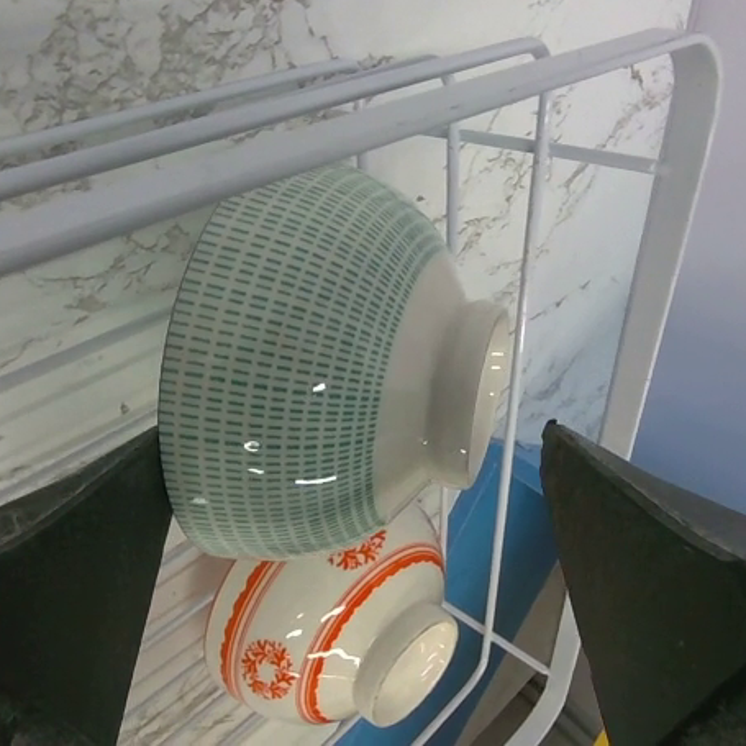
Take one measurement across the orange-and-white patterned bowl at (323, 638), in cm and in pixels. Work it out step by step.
Physical size ≈ 9.1 cm
Edge pixels: (212, 675), (439, 603)
Size in the image = √((439 - 212)² + (675 - 603)²) = 238 px
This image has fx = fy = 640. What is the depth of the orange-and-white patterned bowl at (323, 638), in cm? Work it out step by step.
Depth = focal length × physical size / size in the image = 640 × 9.1 / 238 = 24.5 cm
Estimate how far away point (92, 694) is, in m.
0.10
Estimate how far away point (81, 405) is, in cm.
19.8
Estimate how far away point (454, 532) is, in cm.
39.7
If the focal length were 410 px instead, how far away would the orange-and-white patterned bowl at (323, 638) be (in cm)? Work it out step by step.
Depth = focal length × physical size / size in the image = 410 × 9.1 / 238 = 15.7 cm
